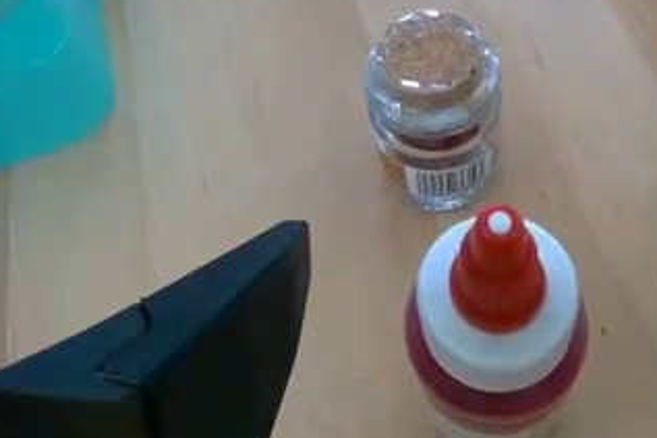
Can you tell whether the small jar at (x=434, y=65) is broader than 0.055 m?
no
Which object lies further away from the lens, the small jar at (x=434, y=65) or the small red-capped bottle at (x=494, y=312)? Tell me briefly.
The small jar is farther.
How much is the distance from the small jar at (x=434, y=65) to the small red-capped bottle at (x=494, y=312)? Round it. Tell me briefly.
Best guess: 0.09 m.
